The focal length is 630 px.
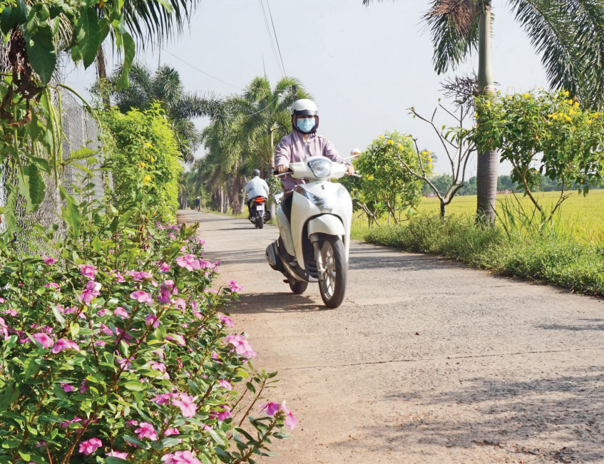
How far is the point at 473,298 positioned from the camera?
5.96 metres

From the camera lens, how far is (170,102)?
40.7m

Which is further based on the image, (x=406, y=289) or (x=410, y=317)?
(x=406, y=289)

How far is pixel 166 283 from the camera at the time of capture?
2311 millimetres

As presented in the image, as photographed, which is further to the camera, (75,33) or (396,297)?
(396,297)

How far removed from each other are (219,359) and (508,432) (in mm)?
1291

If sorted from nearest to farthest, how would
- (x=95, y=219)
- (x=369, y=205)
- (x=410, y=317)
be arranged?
1. (x=95, y=219)
2. (x=410, y=317)
3. (x=369, y=205)

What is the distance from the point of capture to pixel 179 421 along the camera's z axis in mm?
1681

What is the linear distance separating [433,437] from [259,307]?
11.5 feet

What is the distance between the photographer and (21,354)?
2.19 meters

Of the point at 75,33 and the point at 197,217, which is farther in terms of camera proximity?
the point at 197,217

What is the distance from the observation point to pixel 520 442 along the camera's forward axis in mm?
2613

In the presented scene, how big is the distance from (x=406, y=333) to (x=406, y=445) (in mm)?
2058

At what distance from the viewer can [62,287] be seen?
3.01 meters

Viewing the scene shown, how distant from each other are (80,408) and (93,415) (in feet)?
0.14

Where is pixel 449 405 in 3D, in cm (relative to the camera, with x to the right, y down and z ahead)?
(72, 85, 310)

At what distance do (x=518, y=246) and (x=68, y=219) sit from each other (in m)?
7.49

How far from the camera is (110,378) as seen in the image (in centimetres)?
189

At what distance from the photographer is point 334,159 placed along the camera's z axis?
6.46m

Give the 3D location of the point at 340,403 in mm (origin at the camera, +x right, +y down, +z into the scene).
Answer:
(197, 874, 3232)

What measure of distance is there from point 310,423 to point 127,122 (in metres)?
8.19

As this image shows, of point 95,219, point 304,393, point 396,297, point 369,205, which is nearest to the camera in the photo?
point 304,393

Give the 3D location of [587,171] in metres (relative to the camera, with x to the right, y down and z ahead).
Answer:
(4.02, -0.85, 8.92)
